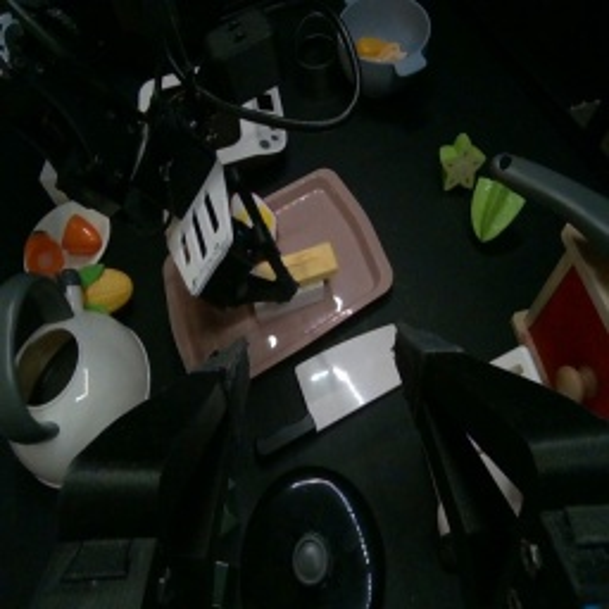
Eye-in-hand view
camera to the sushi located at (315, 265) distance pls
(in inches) 14.6 inches
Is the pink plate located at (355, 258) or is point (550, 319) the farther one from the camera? the pink plate located at (355, 258)
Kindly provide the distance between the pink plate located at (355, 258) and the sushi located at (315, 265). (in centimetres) 5.8 centimetres
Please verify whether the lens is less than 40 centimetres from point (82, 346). yes
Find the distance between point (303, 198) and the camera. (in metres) 0.447 metres
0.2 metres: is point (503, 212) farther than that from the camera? yes
